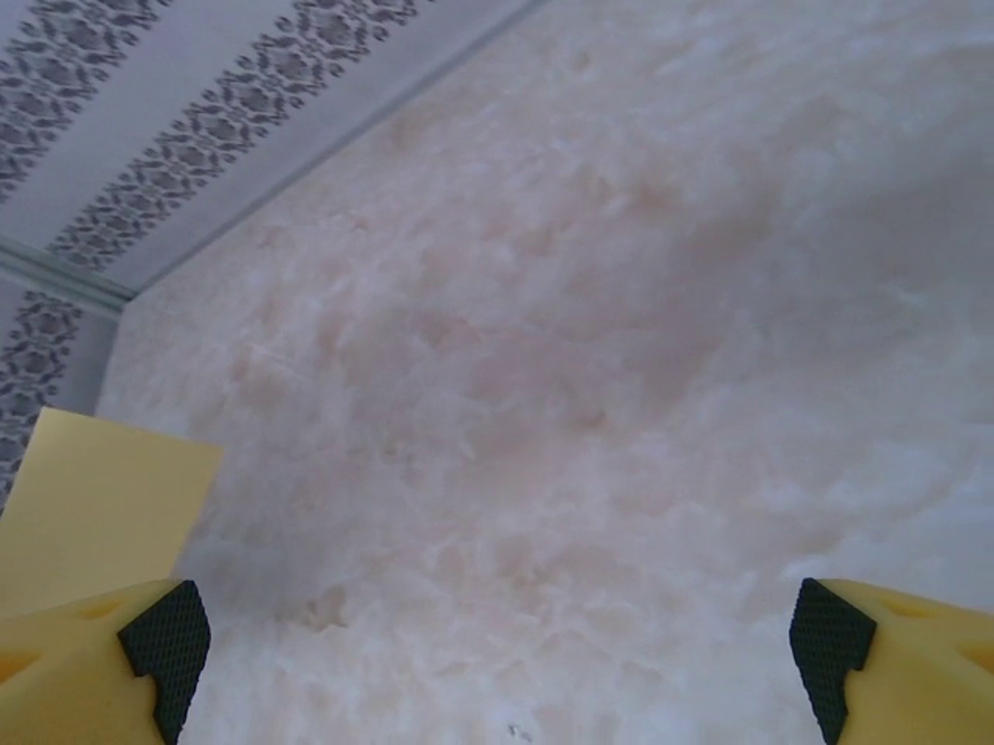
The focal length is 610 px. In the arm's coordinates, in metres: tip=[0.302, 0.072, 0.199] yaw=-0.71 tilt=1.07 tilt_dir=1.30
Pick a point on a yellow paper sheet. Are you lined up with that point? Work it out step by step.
Yellow paper sheet: at (109, 495)
Spot straight below the gripper: (811, 651)
Error right in the picture ≈ -0.263 m
Error up in the picture ≈ 0.072 m
Picture right, in the arm's axes = (cos(yaw), sin(yaw)) = (cos(-0.71), sin(-0.71)) = (0.758, -0.652)
Picture up, in the arm's axes = (-sin(yaw), cos(yaw)) = (0.652, 0.758)
Move = error right · picture right + error up · picture up = -0.263 · (0.758, -0.652) + 0.072 · (0.652, 0.758) = (-0.152, 0.226) m
Target = tip + move = (0.302, 0.072) + (-0.152, 0.226) = (0.150, 0.298) m
Distance to move = √((-0.152)² + 0.226²) = 0.272 m
Lined up (within 0.02 m)? 0.272 ≥ 0.02, so no
